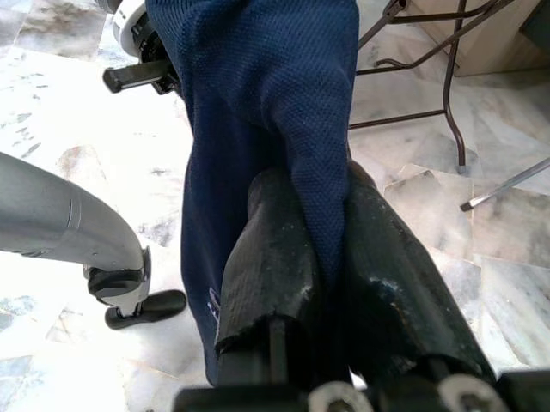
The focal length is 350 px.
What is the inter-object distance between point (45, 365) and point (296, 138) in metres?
0.932

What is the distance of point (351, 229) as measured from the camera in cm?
6.0

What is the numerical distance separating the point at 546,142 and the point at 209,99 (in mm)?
1600

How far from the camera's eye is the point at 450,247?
1.002m

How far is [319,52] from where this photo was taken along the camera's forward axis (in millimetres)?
66

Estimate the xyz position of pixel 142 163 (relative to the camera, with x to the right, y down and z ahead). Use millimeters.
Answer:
(-409, -115, 1050)

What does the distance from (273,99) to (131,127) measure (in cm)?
117.6

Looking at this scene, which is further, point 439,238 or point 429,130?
point 429,130

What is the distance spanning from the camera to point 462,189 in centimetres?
112.2

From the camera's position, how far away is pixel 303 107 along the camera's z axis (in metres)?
0.063

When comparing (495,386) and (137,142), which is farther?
(137,142)

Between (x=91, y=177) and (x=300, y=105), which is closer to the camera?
(x=300, y=105)

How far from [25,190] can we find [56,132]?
91.0 centimetres

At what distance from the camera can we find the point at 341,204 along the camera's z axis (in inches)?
2.49

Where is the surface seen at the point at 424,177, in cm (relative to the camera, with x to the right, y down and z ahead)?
(48.6, -7.9, 112.8)

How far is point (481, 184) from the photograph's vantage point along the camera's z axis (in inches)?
44.93

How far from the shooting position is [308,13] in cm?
6.8

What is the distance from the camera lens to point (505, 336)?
0.889 meters

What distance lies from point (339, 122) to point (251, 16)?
29 millimetres

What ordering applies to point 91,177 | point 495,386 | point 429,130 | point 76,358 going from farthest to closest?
point 429,130
point 91,177
point 76,358
point 495,386

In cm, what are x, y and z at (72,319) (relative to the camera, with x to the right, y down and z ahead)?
(-47.8, 27.9, 80.2)

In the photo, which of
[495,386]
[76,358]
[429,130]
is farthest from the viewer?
[429,130]

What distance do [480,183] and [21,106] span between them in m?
1.536
